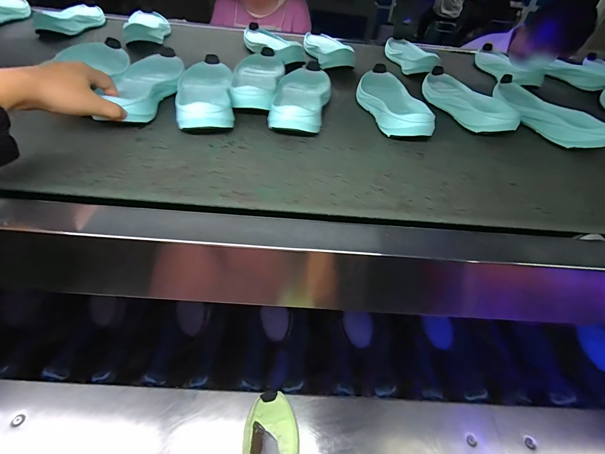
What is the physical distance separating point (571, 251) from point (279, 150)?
34.0cm

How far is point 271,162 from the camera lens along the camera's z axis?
0.388 meters

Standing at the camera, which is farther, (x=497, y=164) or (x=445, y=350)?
(x=445, y=350)

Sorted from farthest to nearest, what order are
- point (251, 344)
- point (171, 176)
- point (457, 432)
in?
1. point (251, 344)
2. point (457, 432)
3. point (171, 176)

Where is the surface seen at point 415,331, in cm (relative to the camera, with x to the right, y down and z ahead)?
(27.1, 25.0, 74.2)

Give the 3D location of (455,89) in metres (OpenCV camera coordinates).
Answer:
(0.288, -0.259, 0.585)

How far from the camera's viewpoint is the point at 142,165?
363mm

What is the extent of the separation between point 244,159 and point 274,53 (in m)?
0.337

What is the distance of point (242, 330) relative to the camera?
26.91 inches

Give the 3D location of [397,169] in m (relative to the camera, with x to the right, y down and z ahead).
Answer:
(0.122, -0.074, 0.399)

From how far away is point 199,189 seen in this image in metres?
0.333

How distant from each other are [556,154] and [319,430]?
1.921ft

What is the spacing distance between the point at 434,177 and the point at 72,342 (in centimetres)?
78.8

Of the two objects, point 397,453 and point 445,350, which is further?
point 445,350

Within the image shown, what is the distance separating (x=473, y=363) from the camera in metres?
0.690

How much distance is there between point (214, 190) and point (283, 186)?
7.6cm

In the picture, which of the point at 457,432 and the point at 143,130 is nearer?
the point at 143,130

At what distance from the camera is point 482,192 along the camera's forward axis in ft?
1.235

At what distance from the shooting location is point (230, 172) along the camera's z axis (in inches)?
14.38

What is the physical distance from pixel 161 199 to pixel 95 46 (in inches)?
15.24

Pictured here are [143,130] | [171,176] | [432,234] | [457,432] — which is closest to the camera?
[432,234]

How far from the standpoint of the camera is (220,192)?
1.091 feet

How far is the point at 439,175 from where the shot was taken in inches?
15.55
